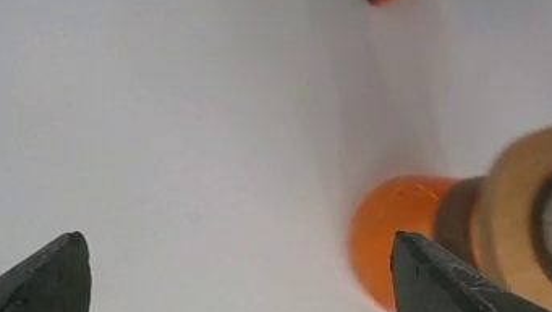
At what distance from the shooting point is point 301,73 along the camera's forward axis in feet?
1.442

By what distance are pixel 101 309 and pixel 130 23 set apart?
163 mm

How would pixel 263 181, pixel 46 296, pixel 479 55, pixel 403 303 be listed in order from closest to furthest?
pixel 46 296 < pixel 403 303 < pixel 263 181 < pixel 479 55

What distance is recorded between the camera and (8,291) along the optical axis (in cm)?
10.6

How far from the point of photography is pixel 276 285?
409mm

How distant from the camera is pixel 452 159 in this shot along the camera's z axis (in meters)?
0.475

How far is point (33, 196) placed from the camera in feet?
1.188

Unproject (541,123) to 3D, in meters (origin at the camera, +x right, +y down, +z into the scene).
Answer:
(0.192, -0.023, 0.512)

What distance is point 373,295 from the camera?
42.6 cm

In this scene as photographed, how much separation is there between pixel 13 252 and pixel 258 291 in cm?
13.8

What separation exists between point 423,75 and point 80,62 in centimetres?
22.8

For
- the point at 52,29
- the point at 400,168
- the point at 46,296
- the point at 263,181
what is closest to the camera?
the point at 46,296

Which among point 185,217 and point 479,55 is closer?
point 185,217

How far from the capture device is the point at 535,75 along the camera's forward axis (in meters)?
0.518

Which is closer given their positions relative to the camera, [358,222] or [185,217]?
[185,217]

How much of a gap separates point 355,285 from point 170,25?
0.193 meters

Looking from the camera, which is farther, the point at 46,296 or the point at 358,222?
the point at 358,222

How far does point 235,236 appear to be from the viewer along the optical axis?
0.404 metres

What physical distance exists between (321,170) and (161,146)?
0.102 m

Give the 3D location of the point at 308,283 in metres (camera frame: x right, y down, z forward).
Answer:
(0.019, 0.077, 0.417)

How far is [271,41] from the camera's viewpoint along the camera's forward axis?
1.427ft

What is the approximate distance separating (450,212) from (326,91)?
0.130m

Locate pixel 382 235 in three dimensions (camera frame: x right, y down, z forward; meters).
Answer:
(0.062, 0.047, 0.411)
